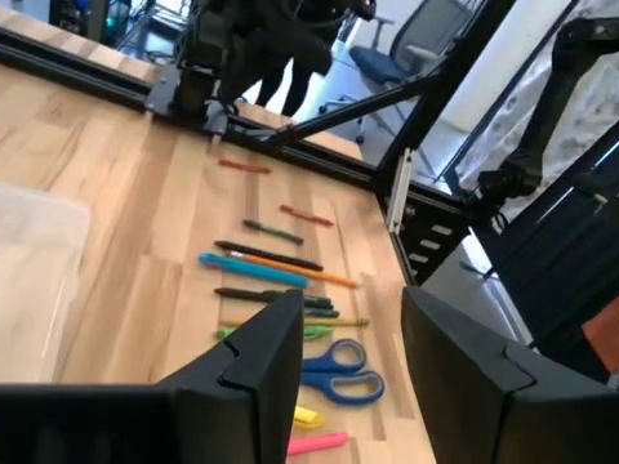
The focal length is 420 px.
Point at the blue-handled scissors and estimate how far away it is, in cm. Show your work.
Position in the image: (328, 374)
Endpoints: (325, 351), (356, 405)
Apparent size = sqrt((356 - 325)**2 + (405 - 351)**2) = 62 px
True size ~ 6.3 cm
Depth = focal length * true size / apparent size = 420 * 6.3 / 62 = 42.7 cm
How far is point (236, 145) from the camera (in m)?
0.703
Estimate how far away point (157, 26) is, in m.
2.852
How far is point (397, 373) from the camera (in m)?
0.485
